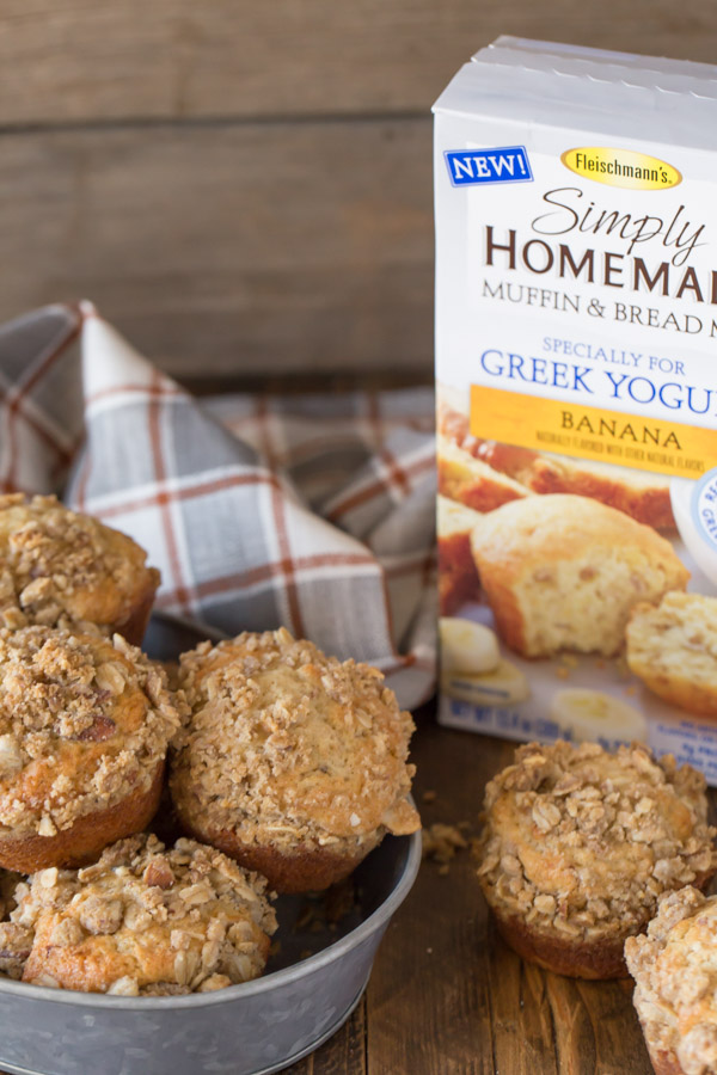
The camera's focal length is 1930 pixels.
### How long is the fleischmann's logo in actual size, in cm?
3.9 cm

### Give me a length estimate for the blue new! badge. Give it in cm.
2.7 cm

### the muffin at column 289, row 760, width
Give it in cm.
7.3 cm

